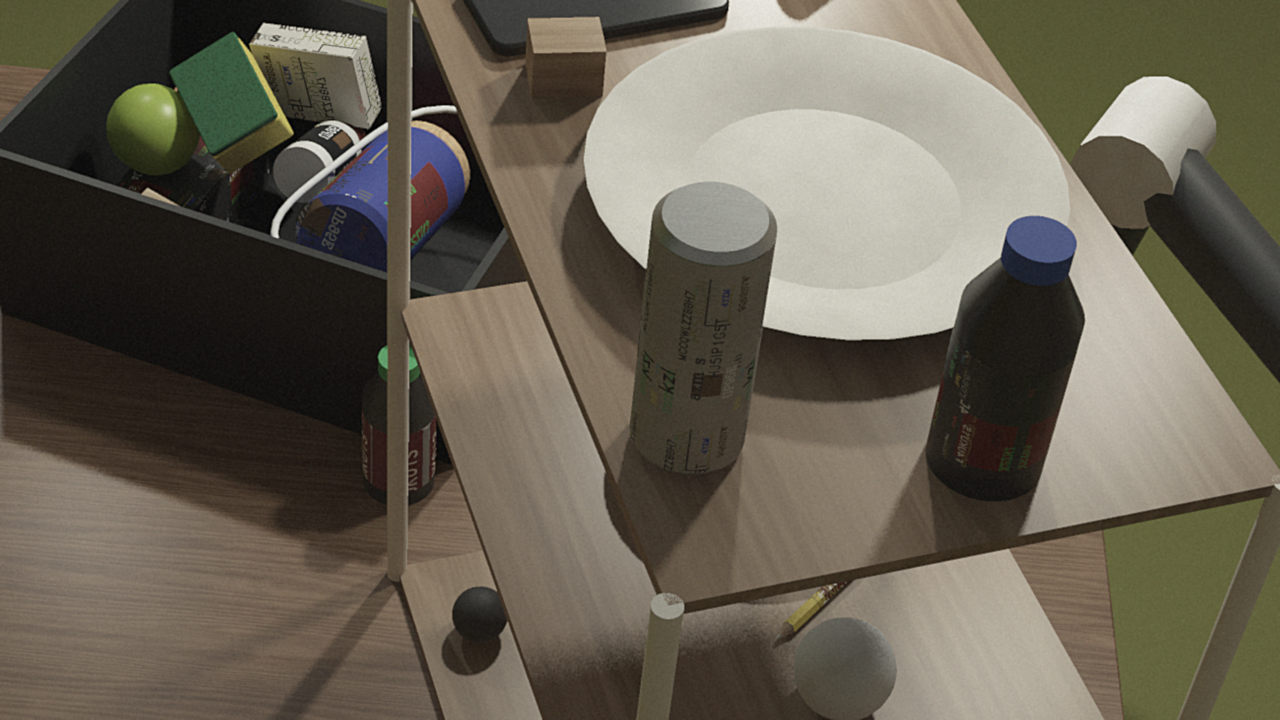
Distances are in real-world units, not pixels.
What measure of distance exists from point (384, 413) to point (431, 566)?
117 mm

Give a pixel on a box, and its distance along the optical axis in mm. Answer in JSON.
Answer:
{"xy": [318, 74], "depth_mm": 1853}

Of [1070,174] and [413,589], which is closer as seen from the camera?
[1070,174]

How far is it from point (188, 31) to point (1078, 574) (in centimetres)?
88.1

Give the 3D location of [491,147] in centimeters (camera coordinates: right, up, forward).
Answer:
(-7.7, 11.0, 119.1)

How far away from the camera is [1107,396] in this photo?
1.092 meters

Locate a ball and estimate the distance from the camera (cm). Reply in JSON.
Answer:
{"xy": [845, 669], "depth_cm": 123.3}

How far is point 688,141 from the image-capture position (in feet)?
3.929

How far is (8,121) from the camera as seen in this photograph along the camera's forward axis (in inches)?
68.68

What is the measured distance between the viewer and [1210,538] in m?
2.781

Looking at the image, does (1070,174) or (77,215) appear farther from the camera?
(77,215)

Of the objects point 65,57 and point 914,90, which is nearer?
point 914,90

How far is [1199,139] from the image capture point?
137.7 cm

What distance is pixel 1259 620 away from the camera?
269.2 centimetres

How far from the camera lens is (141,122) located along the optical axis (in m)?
1.809

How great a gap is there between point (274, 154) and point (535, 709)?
0.640m

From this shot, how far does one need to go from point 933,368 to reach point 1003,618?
0.286 m

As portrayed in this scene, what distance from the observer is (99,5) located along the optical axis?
337.9 cm

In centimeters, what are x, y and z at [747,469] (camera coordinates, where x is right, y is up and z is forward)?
(4.9, -5.0, 104.0)
